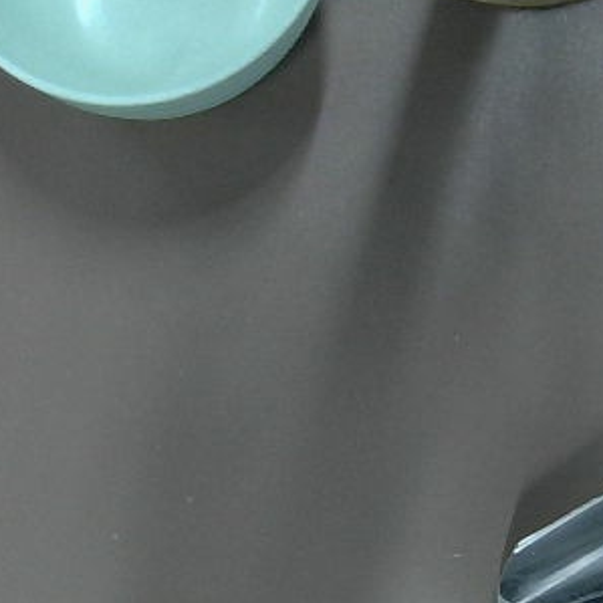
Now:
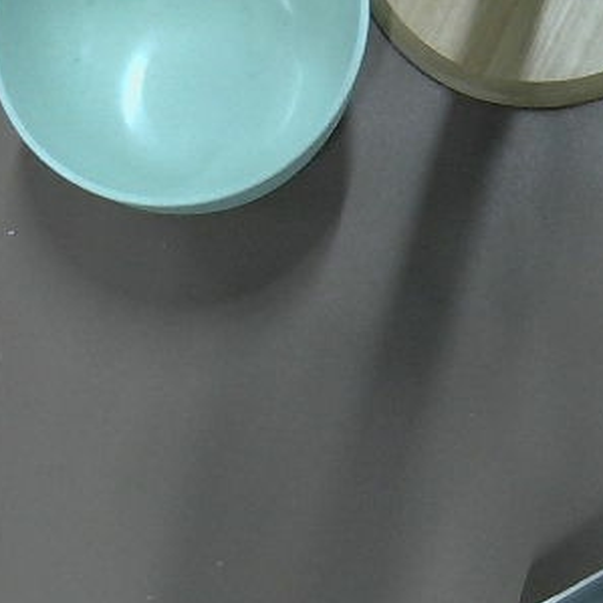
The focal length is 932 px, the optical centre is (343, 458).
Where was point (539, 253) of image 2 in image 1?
[529, 163]
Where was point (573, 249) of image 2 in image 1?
[566, 159]
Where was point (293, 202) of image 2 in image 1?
[265, 111]
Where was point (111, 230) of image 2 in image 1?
[70, 143]
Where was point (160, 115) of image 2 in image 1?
[120, 17]
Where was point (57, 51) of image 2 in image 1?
out of view
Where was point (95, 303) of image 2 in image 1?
[53, 222]
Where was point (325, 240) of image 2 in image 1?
[299, 152]
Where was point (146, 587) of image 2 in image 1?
[111, 525]
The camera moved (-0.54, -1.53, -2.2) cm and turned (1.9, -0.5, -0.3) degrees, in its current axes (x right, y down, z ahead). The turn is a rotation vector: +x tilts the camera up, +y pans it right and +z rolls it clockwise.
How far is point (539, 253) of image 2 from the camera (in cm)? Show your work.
Match in image 1: (529, 163)
Lens distortion: small
With the camera's turn undone = (529, 163) rotated by (-1.9, 0.5, 0.3) degrees = (537, 197)
Shift in y = 197 − 253 = -56 px
Pixels from centre = 197 − 458 = -261 px
Depth = (focal length × move down − pixels from centre × move ahead) / shift = (932 × (-1.53) − (-261) × (-2.2)) / (-56) = (-1425.96 − 574.2) / (-56) = -2000.16 / (-56) = 35.7 cm
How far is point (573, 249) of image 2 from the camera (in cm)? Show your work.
Match in image 1: (566, 159)
Lens distortion: small
With the camera's turn undone = (566, 159) rotated by (-1.9, 0.5, 0.3) degrees = (574, 193)
Shift in y = 193 − 249 = -56 px
Pixels from centre = 193 − 458 = -265 px
Depth = (focal length × move down − pixels from centre × move ahead) / shift = (932 × (-1.53) − (-265) × (-2.2)) / (-56) = (-1425.96 − 583) / (-56) = -2008.96 / (-56) = 35.9 cm
